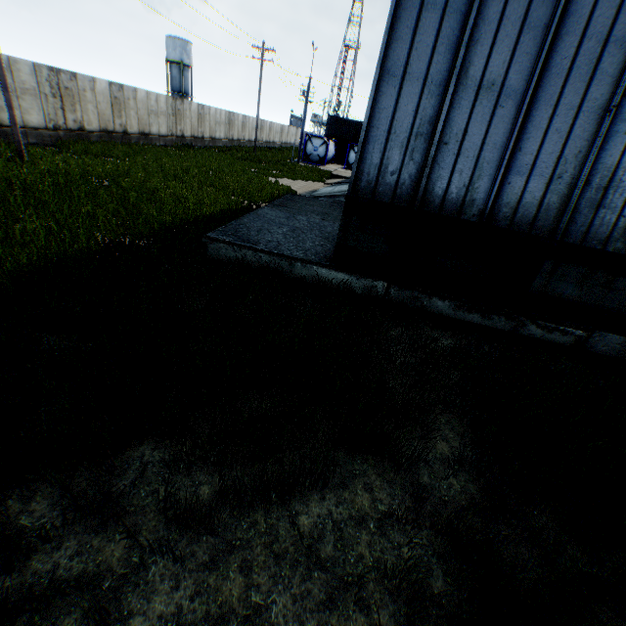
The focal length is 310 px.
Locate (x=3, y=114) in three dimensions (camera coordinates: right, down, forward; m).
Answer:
(-14.60, -9.34, 14.76)

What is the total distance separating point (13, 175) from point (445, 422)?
13660mm

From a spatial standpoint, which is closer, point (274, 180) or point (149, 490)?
point (149, 490)

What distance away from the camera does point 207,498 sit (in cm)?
300

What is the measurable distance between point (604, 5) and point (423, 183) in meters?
3.96

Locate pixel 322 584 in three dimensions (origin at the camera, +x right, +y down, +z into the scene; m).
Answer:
(0.08, 2.24, 2.58)

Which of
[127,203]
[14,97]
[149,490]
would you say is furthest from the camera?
[14,97]

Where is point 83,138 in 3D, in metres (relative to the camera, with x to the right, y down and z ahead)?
(-13.89, -10.57, 18.95)

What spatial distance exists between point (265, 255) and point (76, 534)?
18.7 ft

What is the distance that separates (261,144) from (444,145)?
1887 inches

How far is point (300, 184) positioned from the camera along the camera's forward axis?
22219mm

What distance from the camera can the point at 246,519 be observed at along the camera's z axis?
290 cm

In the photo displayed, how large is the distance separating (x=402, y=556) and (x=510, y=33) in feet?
27.0

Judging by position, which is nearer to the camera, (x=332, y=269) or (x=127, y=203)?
(x=332, y=269)

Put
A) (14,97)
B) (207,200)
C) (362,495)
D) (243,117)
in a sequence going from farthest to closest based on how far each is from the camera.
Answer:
1. (243,117)
2. (14,97)
3. (207,200)
4. (362,495)

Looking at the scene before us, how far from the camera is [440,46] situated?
5836mm

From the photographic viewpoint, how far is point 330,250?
8062 millimetres

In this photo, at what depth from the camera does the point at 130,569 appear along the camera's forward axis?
8.02 feet

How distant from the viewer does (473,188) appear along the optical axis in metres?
6.34

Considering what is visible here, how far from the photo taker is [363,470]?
3.55 meters

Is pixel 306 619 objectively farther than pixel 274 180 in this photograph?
No

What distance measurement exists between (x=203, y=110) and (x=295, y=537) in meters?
36.8

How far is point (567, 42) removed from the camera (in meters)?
5.56
